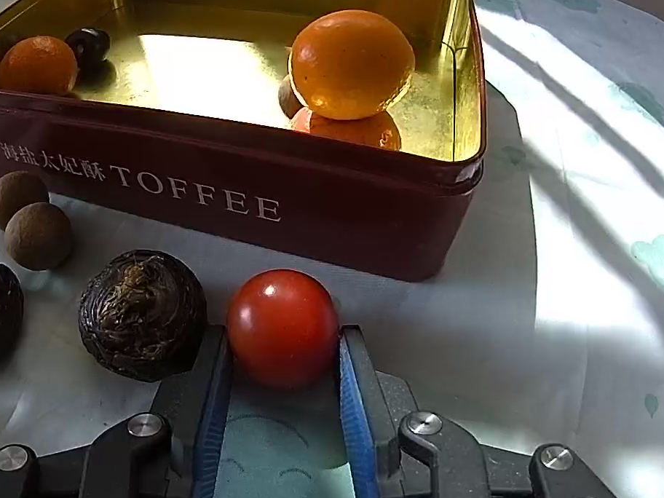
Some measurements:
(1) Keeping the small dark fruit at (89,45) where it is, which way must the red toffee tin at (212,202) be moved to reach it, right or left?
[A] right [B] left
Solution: B
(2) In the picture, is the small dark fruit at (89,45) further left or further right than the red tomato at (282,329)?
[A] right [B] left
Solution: B
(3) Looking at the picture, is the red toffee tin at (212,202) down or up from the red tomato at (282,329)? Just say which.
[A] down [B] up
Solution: B
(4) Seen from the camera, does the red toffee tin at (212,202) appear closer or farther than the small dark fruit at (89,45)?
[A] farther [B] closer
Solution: B
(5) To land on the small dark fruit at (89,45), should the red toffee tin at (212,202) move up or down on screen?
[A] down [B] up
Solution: B
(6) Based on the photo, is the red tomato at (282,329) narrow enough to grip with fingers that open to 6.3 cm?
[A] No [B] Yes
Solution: B
